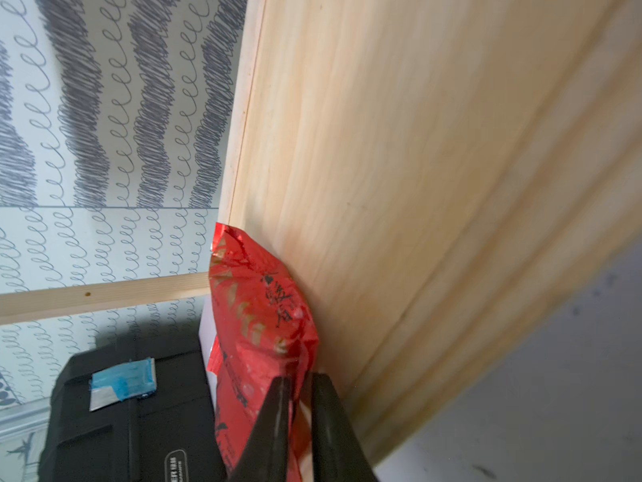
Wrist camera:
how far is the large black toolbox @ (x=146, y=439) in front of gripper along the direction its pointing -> Approximately 4.7 in.
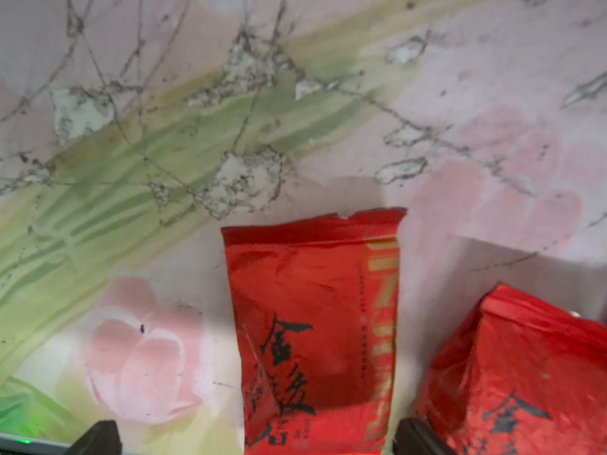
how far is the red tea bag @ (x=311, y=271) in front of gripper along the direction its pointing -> Approximately 0.8 in.
